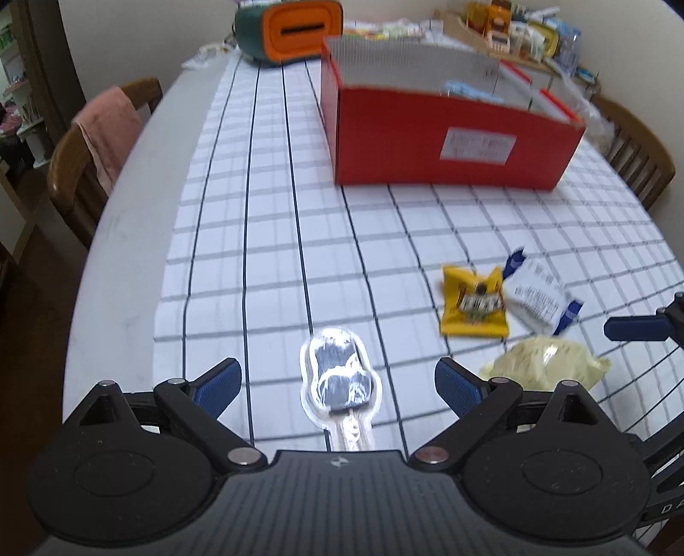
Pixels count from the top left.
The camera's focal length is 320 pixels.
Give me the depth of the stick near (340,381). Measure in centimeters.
20.4 centimetres

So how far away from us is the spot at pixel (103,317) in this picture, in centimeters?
22.5 centimetres

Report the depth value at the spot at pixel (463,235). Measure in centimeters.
28.4 centimetres

